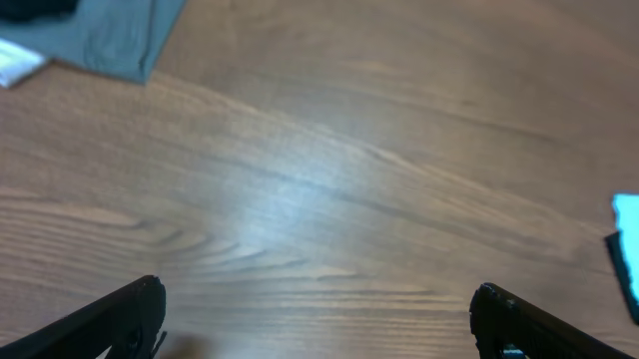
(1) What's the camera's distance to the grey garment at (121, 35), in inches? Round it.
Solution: 13 inches
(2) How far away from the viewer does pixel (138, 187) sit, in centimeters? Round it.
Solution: 34 centimeters
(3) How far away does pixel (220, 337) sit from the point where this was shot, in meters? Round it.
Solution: 0.35 meters
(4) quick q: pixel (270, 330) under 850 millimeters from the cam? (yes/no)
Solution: Yes
